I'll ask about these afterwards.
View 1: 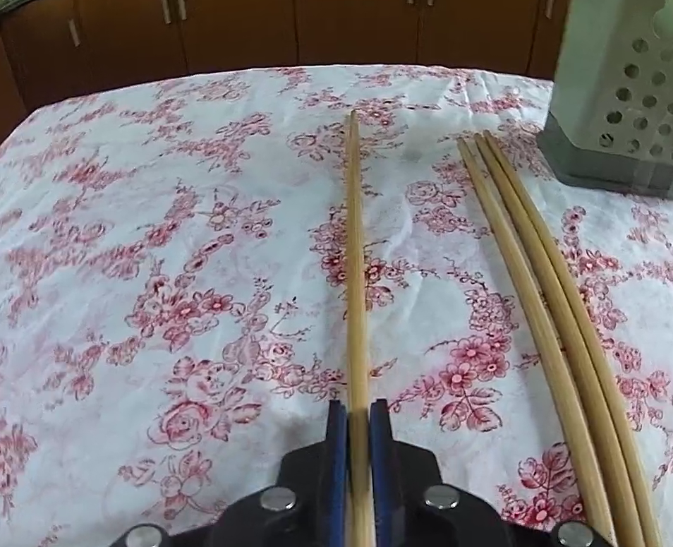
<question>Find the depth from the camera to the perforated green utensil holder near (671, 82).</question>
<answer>roughly 15.4 cm</answer>
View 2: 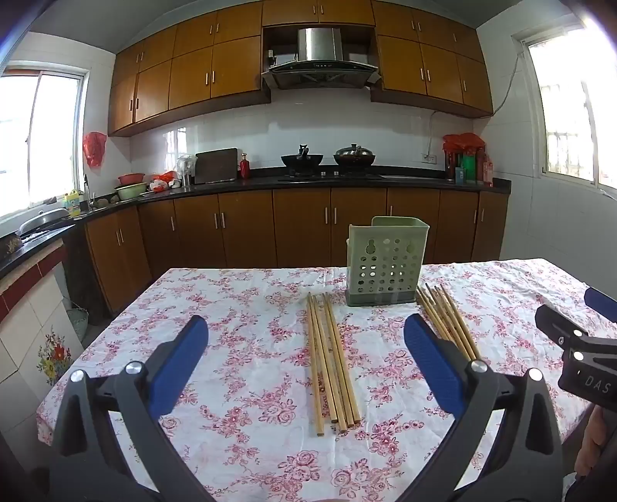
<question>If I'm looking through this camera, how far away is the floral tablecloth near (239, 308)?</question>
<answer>roughly 39.4 cm</answer>
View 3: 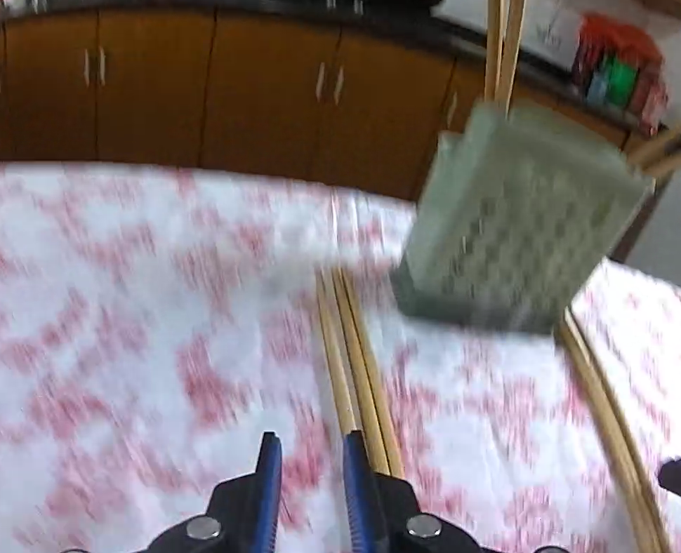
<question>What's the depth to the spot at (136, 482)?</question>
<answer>roughly 14.5 cm</answer>
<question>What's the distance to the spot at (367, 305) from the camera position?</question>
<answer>roughly 27.1 cm</answer>
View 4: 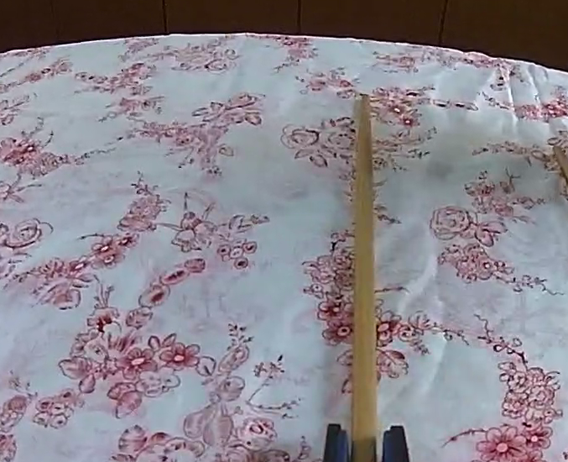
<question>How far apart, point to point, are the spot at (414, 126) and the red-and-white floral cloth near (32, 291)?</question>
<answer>roughly 17.9 cm</answer>
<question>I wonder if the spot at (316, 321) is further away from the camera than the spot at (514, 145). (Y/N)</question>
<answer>N</answer>
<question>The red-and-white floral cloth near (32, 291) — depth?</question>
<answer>roughly 16.6 cm</answer>
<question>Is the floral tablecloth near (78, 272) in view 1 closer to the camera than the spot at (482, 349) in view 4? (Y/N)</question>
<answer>N</answer>
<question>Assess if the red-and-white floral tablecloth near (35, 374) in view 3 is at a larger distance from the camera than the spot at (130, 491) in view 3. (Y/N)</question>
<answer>Y</answer>
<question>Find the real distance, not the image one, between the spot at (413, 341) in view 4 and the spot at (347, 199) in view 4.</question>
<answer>roughly 6.8 cm</answer>
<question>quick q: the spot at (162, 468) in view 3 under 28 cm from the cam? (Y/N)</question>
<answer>Y</answer>
